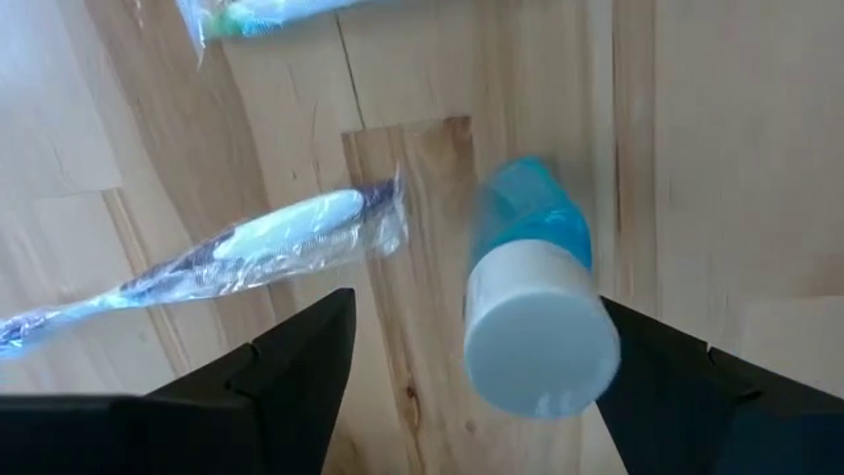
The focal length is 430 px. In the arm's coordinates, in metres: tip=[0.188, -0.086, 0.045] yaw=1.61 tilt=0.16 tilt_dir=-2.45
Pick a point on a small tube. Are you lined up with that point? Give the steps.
Small tube: pixel (538, 318)
Spot straight below the gripper: (466, 262)
Offset right in the image: about 0.012 m
Offset up in the image: about 0.018 m, after correcting for the viewing angle (in raw pixels, the point is below the landing spot)
Image right, in the arm's axes = (cos(yaw), sin(yaw)) = (cos(1.61), sin(1.61)) = (-0.039, 0.999)
Image up, in the arm's axes = (-sin(yaw), cos(yaw)) = (-0.999, -0.039)
Move = offset right * image right + offset up * image up = 0.012 * (-0.039, 0.999) + 0.018 * (-0.999, -0.039) = (-0.018, 0.011) m
New position = tip + move = (0.188, -0.086) + (-0.018, 0.011) = (0.170, -0.075) m
Length of the move = sqrt((-0.018)^2 + 0.011^2) = 0.021 m
Lined up (within 0.02 m)? 0.021 >= 0.02, so no
